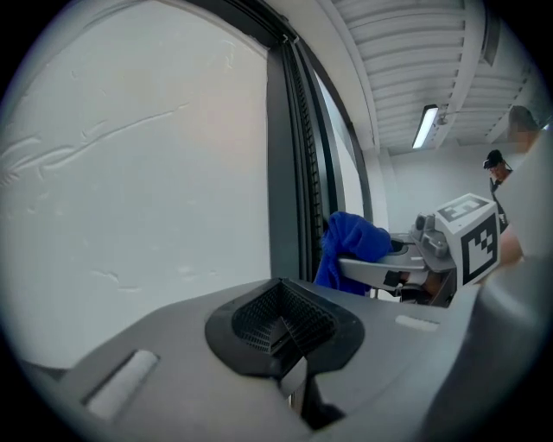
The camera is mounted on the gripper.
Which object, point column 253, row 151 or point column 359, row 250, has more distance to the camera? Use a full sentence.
Comparing point column 359, row 250 and point column 253, row 151, the more distant object is point column 253, row 151.
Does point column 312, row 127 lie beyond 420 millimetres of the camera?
no
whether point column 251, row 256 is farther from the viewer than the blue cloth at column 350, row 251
yes
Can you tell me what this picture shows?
A wide-angle view from a gripper shows a pale panel beside a dark frame, with another gripper holding a blue cloth and people off to the right.
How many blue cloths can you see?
Just one
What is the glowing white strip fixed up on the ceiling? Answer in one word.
Light
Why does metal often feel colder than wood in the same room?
Metal conducts heat away from your skin faster than wood does.
